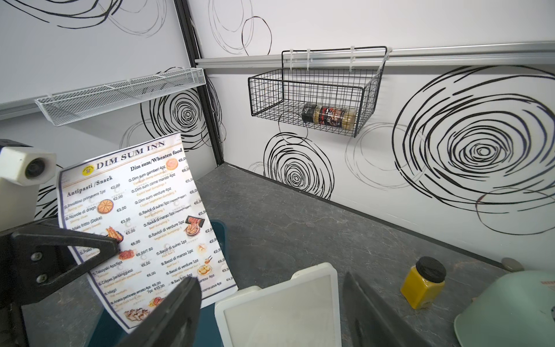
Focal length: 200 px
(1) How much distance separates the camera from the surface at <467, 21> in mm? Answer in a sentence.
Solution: The depth is 359 millimeters.
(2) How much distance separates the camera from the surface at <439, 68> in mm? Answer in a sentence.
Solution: The depth is 413 millimeters.
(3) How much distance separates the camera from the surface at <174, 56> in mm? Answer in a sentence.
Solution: The depth is 712 millimeters.
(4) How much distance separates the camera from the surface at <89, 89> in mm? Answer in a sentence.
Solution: The depth is 523 millimeters.
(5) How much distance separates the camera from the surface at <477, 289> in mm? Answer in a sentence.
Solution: The depth is 438 millimeters.
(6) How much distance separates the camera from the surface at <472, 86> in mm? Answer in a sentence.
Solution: The depth is 398 millimeters.
